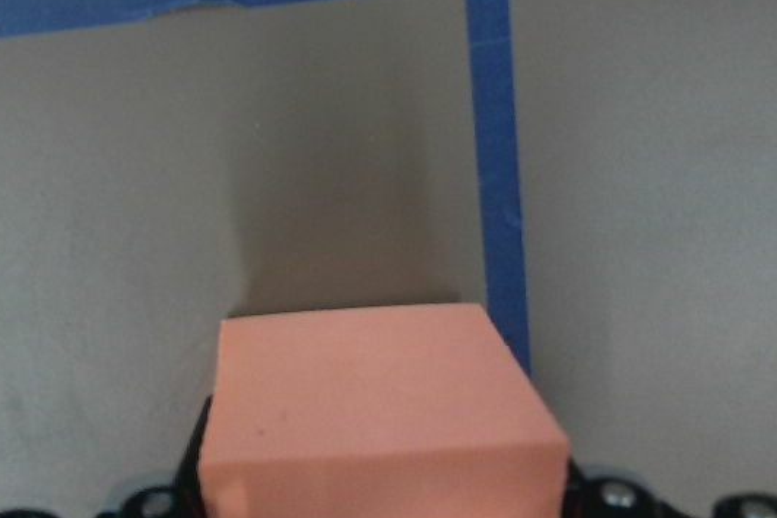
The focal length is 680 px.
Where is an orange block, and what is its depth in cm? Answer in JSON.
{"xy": [386, 419], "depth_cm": 11.8}
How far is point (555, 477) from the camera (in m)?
0.11
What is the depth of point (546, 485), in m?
0.11
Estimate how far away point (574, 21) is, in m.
0.15
